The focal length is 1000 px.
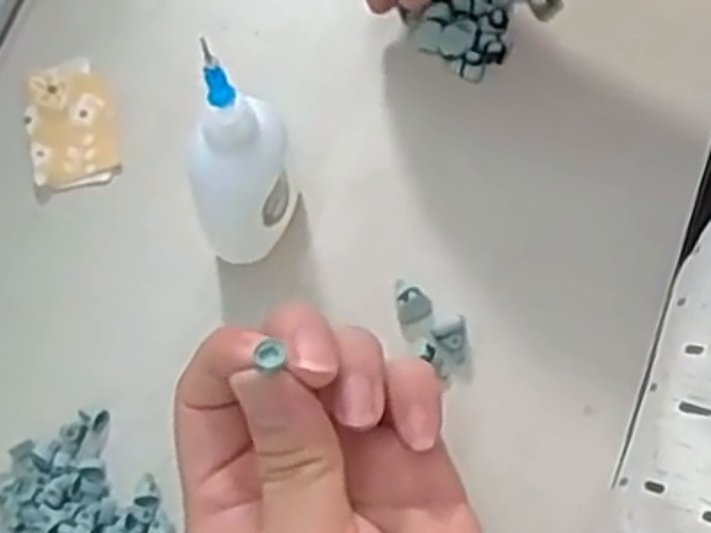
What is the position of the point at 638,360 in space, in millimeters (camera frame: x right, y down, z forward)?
(96, 32, 340)

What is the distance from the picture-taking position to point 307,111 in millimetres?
369

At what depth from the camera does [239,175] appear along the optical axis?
0.980 feet

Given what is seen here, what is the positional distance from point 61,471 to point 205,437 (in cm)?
8.0

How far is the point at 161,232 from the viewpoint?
1.165 feet

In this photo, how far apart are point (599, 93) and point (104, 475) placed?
223 mm

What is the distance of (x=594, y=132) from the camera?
371 mm

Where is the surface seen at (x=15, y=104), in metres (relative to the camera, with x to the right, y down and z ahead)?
(-0.125, -0.060, 0.370)

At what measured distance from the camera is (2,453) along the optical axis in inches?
12.96

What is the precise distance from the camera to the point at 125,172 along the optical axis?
36.3 cm

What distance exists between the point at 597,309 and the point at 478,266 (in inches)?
1.72

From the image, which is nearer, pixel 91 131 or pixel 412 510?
pixel 412 510

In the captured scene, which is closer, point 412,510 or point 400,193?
point 412,510

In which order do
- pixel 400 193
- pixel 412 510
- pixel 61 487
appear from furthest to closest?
pixel 400 193 > pixel 61 487 > pixel 412 510

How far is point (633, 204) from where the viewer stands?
0.36 metres

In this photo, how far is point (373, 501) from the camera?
0.904ft

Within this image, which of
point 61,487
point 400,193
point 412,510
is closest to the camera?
point 412,510

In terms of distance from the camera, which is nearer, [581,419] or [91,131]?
[581,419]

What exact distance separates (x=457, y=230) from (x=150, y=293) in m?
0.11

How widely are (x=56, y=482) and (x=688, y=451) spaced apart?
7.62 inches

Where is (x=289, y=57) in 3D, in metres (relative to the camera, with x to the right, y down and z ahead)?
(-0.025, -0.079, 0.379)

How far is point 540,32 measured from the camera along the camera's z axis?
37.7 centimetres

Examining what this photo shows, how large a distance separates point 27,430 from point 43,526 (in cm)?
3.3
